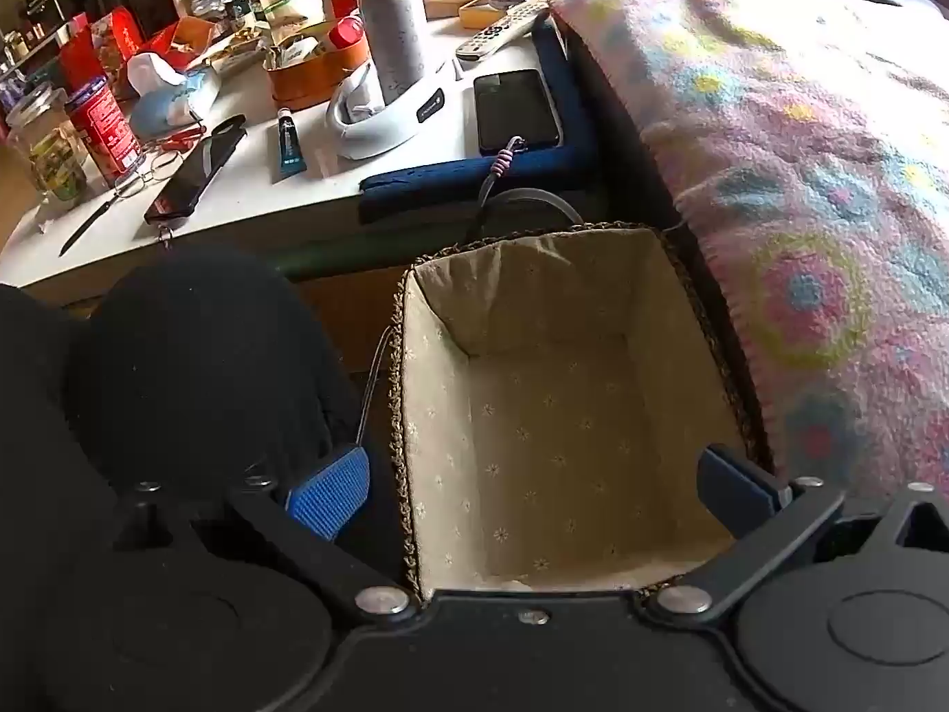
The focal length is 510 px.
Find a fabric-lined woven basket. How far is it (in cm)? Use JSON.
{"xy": [559, 395], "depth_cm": 37.2}
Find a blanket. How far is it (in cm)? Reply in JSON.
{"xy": [860, 165], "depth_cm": 27.0}
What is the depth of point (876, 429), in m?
0.190
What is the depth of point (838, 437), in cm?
20.0
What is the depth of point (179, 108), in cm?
56.6
